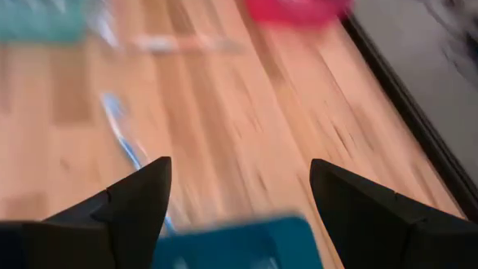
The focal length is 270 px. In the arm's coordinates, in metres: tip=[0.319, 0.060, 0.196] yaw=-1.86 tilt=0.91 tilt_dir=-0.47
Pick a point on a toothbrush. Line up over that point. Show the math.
Toothbrush: at (111, 102)
Going straight down, the gripper lands at: (182, 235)
Error right in the picture ≈ -0.103 m
Error up in the picture ≈ 0.156 m
Picture right, in the arm's axes = (cos(yaw), sin(yaw)) = (cos(-1.86), sin(-1.86)) = (-0.285, -0.958)
Picture up, in the arm's axes = (-sin(yaw), cos(yaw)) = (0.958, -0.285)
Move = error right · picture right + error up · picture up = -0.103 · (-0.285, -0.958) + 0.156 · (0.958, -0.285) = (0.179, 0.054) m
Target = tip + move = (0.319, 0.060) + (0.179, 0.054) = (0.498, 0.114) m
Length of the move = √(0.179² + 0.054²) = 0.187 m
Lined up already (within 0.02 m)? 0.187 ≥ 0.02, so no
